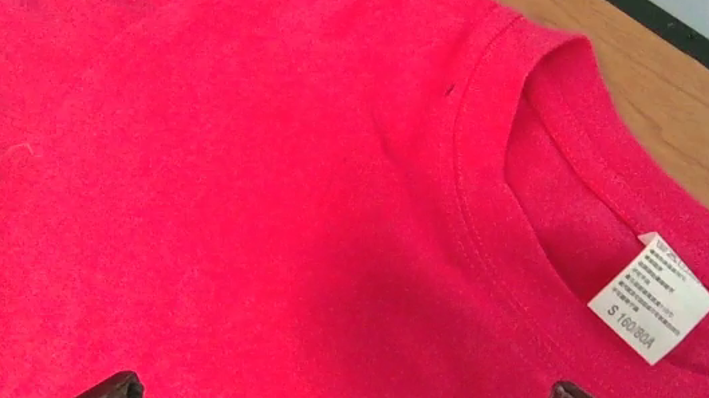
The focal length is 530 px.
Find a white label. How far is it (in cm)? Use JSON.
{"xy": [654, 302], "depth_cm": 15.6}
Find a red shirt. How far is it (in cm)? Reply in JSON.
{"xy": [240, 160], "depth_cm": 17.1}
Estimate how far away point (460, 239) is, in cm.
16.4
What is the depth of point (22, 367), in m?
0.148
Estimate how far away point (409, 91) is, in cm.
18.2
